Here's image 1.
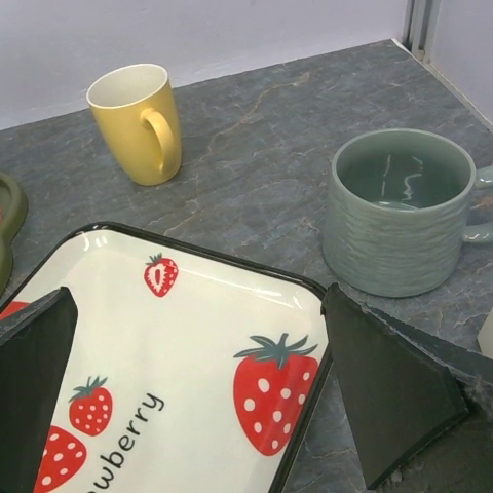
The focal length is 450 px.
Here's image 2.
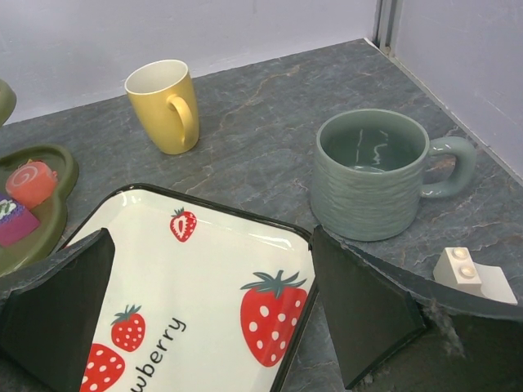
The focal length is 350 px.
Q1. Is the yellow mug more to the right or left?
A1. left

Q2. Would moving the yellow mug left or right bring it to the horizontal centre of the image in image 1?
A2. right

